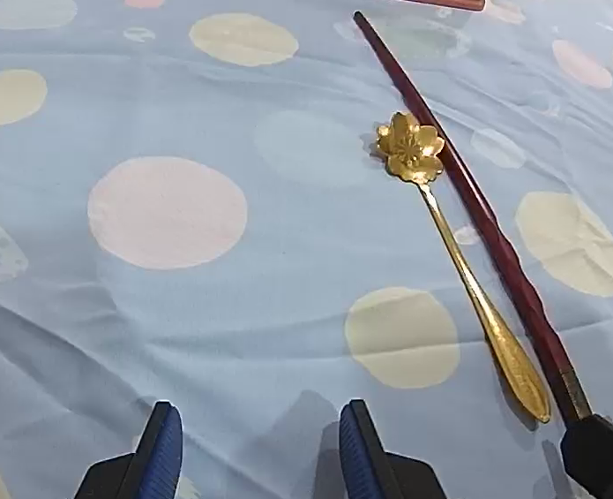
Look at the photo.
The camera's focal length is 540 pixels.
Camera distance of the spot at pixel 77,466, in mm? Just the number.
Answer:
110
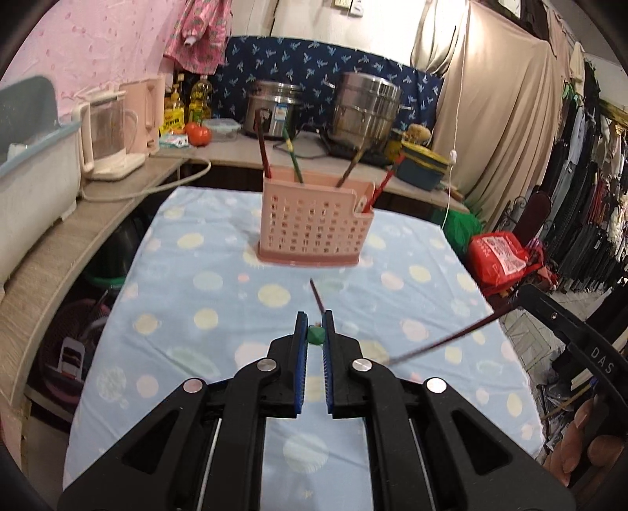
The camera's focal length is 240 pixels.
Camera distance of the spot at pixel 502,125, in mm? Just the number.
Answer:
884
